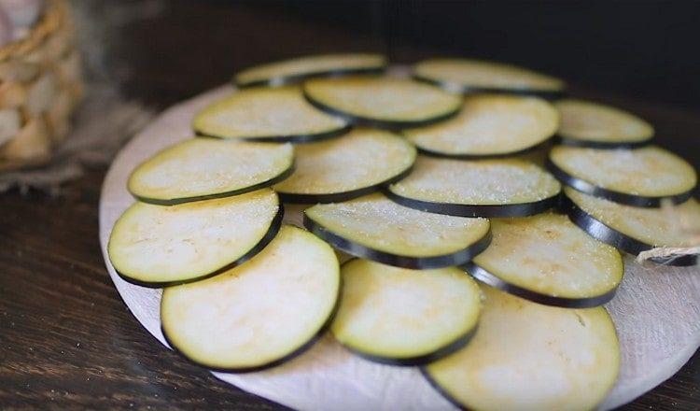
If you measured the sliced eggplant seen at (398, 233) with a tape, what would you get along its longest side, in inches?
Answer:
It comes to about 3.1 inches.
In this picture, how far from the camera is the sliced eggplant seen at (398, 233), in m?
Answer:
It's 0.457 metres away.
